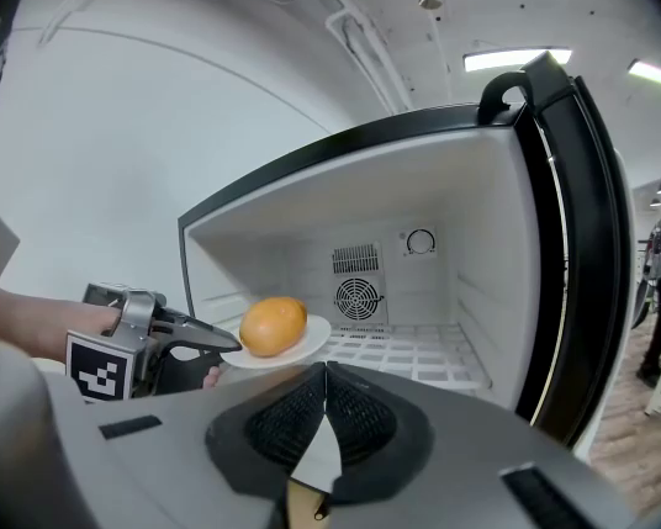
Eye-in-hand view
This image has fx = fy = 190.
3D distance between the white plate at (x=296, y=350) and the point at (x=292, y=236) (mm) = 226
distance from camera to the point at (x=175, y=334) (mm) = 150
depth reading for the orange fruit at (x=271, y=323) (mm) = 192
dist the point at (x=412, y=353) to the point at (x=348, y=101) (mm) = 2313
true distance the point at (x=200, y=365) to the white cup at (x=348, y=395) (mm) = not in the image
